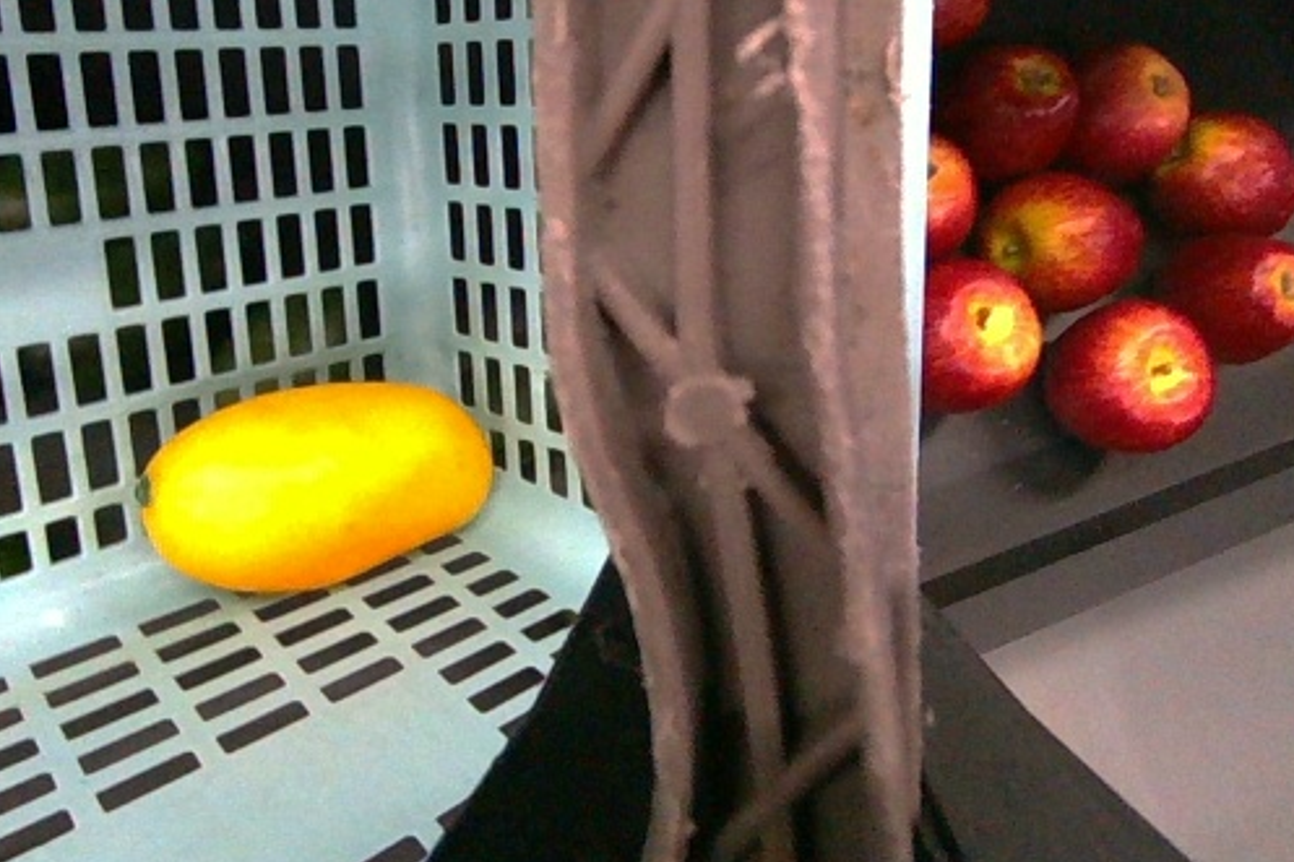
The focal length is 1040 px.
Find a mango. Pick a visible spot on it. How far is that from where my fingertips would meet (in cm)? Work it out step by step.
Where the fingertips would meet: pixel (724, 466), depth ≈ 10.2 cm
Mango: pixel (313, 480), depth ≈ 29.8 cm
Forward = object depth - fingertip depth = 29.8 - 10.2 = 19.6 cm
Right of the fingertips ≈ -9.8 cm
Down from the fingertips ≈ 4.0 cm
Total distance = sqrt(forward^2 + right^2 + down^2) = sqrt(19.6^2 + (-9.8)^2 + 4.0^2) = 22.3 cm
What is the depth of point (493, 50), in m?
0.32
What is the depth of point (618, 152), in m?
0.07
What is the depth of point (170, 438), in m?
0.32
